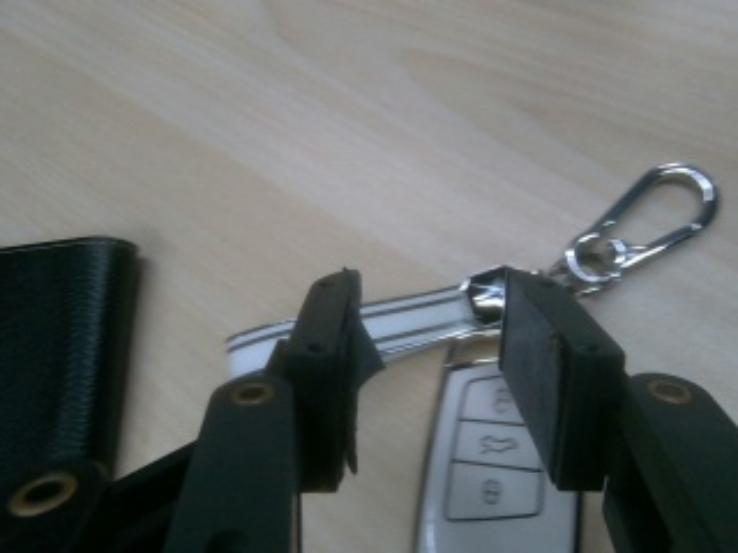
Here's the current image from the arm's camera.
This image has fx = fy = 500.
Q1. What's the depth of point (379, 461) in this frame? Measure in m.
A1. 0.142 metres, roughly.

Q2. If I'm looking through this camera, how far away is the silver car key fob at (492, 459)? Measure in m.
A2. It's about 0.126 metres away.

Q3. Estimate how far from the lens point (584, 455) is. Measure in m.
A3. The depth is 0.075 metres.

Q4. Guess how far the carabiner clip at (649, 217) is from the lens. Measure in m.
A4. Maybe 0.142 metres.

